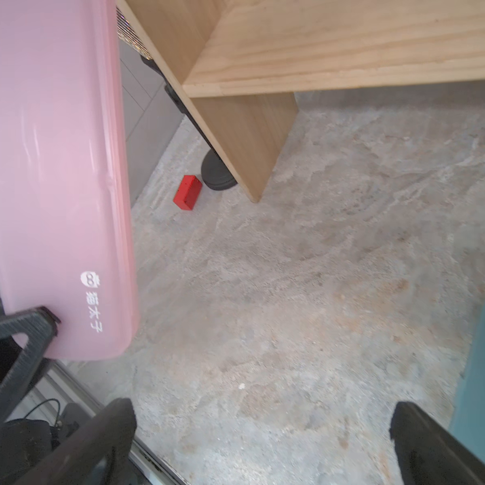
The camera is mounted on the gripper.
Q: Is the pink case located at (29, 54) sitting left or right of the fingertips?
A: left
Q: Estimate how far from the lens the pink case located at (29, 54) is. Use cm.
A: 13.5
